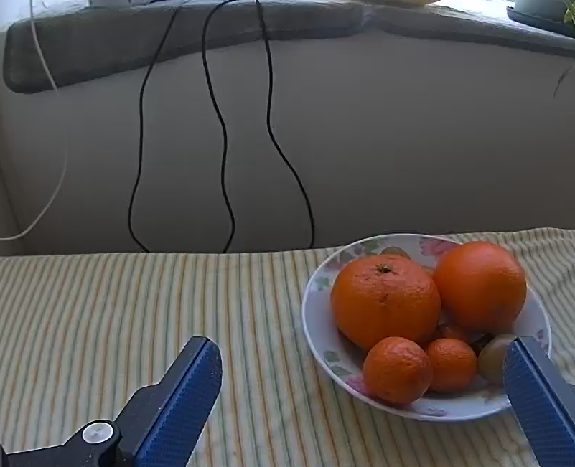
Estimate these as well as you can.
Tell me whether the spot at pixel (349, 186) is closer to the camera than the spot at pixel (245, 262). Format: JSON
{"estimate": false}
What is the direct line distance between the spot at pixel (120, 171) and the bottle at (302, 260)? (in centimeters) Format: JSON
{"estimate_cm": null}
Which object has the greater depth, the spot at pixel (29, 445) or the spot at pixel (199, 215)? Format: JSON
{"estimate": "spot at pixel (199, 215)"}
